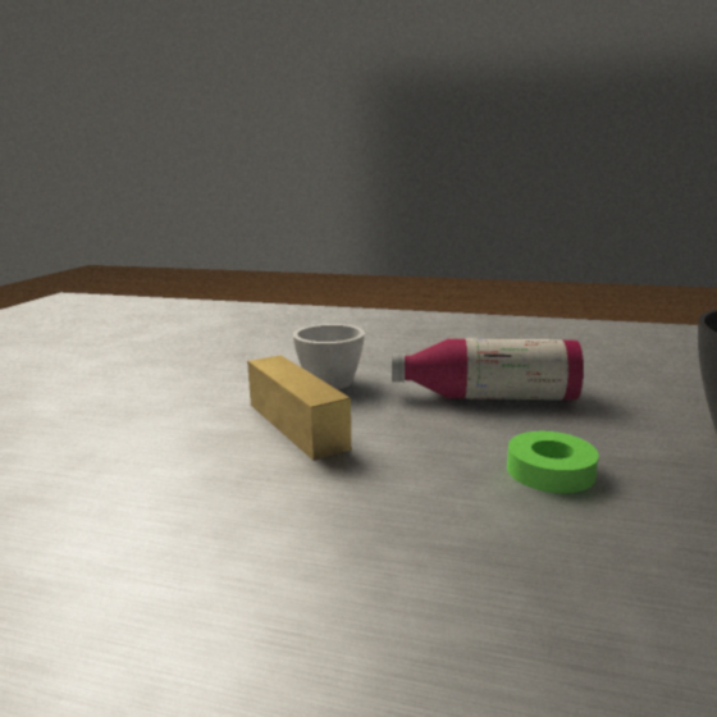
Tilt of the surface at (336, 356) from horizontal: 79 deg
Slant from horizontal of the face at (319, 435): 90 deg
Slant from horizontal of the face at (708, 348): 82 deg
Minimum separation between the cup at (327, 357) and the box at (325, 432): 27 millimeters
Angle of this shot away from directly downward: 72 deg
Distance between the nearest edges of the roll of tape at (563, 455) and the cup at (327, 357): 206 millimeters
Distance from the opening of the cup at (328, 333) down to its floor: 51 millimeters
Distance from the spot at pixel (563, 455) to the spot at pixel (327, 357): 254 millimeters
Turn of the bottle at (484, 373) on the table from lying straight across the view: 5 deg
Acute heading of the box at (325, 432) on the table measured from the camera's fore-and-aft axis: 30 deg
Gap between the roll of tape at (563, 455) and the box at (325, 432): 128 millimeters
